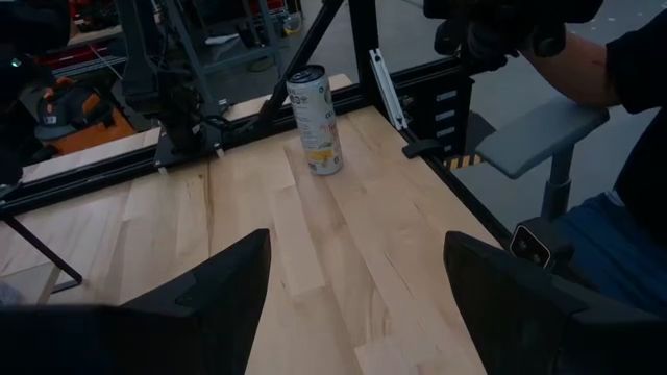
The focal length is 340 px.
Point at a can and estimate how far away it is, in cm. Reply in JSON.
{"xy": [309, 90], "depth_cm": 43.5}
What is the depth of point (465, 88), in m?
0.703
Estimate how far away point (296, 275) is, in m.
0.400
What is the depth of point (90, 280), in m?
0.448
